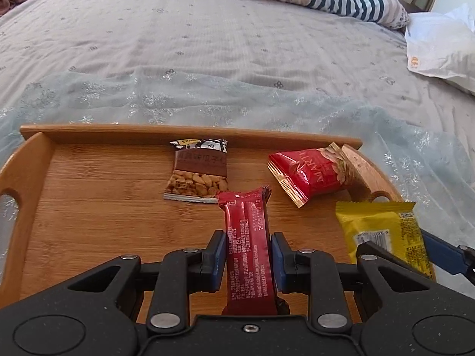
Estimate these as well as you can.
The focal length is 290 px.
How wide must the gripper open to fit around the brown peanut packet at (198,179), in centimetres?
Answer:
4.5 cm
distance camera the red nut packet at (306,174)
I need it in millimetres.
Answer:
239 mm
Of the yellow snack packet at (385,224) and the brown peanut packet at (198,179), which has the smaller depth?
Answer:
The yellow snack packet
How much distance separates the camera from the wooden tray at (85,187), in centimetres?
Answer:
21.1 cm
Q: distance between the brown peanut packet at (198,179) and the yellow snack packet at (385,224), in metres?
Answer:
0.151 m
